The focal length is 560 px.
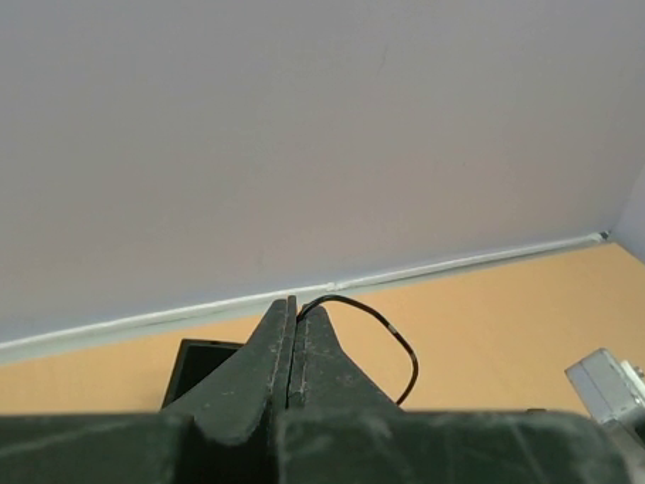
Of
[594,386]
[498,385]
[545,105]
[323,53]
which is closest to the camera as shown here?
[594,386]

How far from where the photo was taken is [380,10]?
600 millimetres

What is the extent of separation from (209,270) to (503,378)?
39.8 centimetres

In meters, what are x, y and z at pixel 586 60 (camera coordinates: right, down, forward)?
(0.358, -0.246, 0.752)

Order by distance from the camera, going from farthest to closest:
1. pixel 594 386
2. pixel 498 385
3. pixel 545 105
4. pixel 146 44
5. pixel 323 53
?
pixel 545 105
pixel 498 385
pixel 323 53
pixel 146 44
pixel 594 386

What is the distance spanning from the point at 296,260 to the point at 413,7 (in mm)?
349

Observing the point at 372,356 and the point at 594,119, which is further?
the point at 594,119

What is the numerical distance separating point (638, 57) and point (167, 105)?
0.66 m

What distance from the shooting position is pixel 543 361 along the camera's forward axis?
28.32 inches

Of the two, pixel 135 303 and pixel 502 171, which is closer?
pixel 135 303

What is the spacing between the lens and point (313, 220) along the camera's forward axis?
0.74 m

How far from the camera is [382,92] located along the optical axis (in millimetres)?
661

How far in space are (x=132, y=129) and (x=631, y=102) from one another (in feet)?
2.36

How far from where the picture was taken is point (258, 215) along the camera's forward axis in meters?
0.70

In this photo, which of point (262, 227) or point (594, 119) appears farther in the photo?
point (594, 119)

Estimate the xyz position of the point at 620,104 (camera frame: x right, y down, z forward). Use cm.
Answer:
(44.6, -20.6, 82.9)

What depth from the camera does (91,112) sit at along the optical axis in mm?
547

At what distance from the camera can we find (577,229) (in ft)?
3.21

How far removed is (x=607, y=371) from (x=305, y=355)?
0.705 ft

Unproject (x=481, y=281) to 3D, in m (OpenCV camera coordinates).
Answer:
(0.243, 0.061, 0.847)

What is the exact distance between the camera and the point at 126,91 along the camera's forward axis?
1.798ft

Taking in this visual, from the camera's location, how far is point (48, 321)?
0.67m

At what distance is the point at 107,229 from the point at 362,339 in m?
0.34
